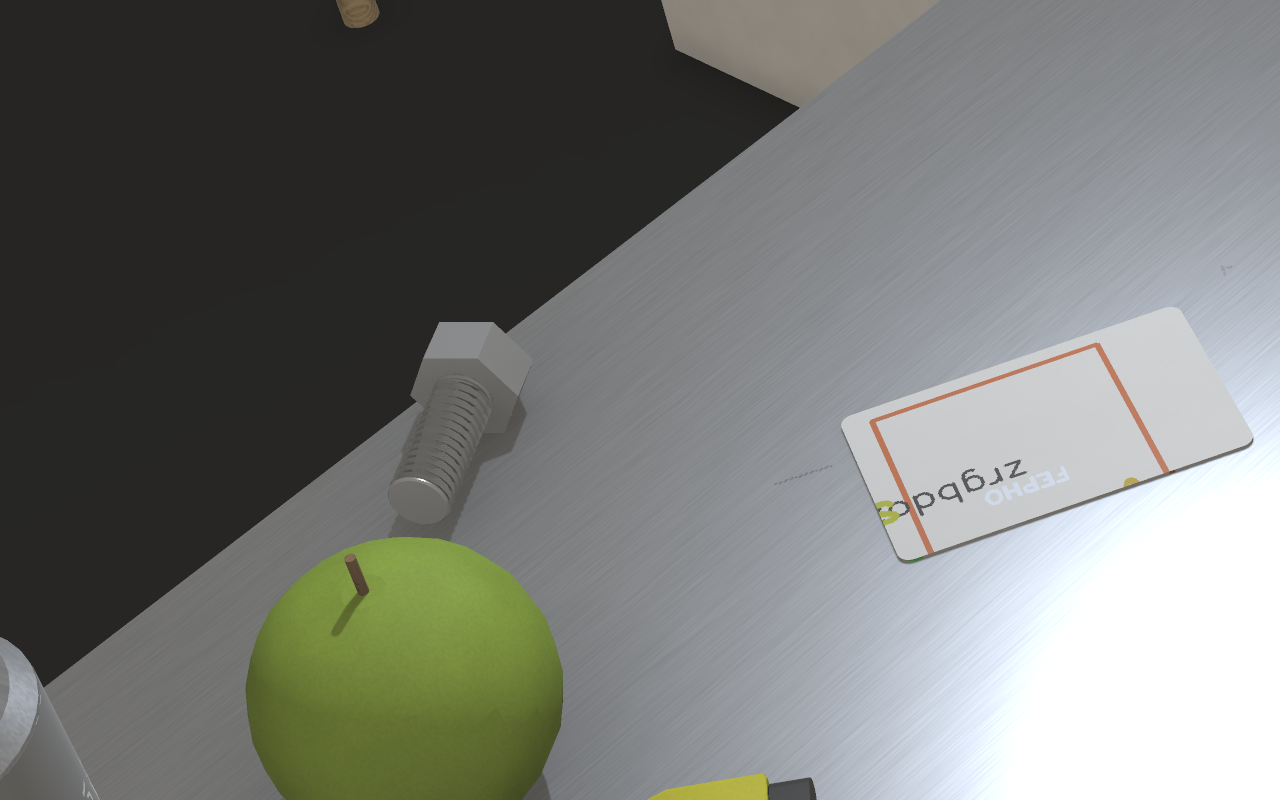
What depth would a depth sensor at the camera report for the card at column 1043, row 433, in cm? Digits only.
82.5
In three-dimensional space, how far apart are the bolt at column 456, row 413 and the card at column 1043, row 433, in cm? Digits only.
14.1
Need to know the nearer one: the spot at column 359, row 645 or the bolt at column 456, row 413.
spot at column 359, row 645
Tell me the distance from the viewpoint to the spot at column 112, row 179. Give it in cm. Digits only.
258.6
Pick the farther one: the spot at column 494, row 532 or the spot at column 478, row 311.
spot at column 478, row 311
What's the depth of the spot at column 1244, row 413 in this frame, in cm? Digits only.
81.5
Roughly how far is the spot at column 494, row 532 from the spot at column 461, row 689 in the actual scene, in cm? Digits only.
11.4
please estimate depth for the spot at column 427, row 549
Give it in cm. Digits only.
75.7
